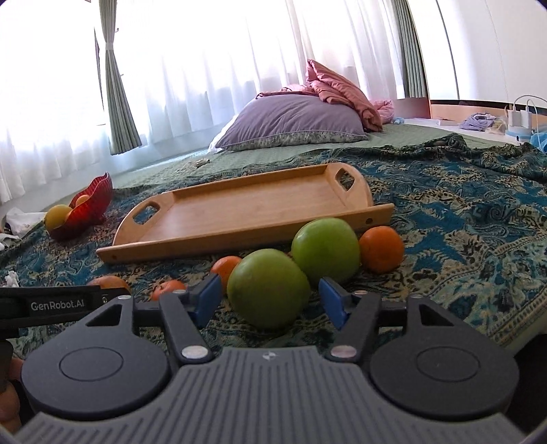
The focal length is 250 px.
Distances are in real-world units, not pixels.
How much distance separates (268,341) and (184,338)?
0.11 metres

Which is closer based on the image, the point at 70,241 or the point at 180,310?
the point at 180,310

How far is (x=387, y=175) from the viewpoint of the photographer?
417 millimetres

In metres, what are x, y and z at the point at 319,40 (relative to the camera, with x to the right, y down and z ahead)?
(0.333, -1.219, 1.422)

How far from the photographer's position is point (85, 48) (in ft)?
4.02

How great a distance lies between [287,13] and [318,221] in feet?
5.96

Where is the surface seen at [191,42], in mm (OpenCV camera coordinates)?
(-560, -1246, 1445)

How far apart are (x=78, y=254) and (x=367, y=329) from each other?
459 mm

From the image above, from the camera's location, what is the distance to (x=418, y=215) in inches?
10.25

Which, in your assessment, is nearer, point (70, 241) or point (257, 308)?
point (257, 308)

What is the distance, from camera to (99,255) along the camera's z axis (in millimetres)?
282

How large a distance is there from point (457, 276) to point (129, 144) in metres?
1.92

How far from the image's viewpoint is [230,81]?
1568 mm

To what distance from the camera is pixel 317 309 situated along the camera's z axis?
0.561 feet

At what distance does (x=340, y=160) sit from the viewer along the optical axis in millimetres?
545

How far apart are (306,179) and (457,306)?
360mm

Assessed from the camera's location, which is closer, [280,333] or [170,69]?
[280,333]

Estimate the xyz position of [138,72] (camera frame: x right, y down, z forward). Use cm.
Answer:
(-98.4, -107.7, 148.9)

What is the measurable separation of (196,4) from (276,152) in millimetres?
1486

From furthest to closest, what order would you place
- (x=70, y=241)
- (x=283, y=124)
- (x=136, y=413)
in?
1. (x=283, y=124)
2. (x=70, y=241)
3. (x=136, y=413)

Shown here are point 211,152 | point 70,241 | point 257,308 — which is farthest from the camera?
point 211,152

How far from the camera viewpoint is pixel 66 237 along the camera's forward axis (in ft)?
1.38

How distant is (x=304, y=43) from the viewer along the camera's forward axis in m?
1.43
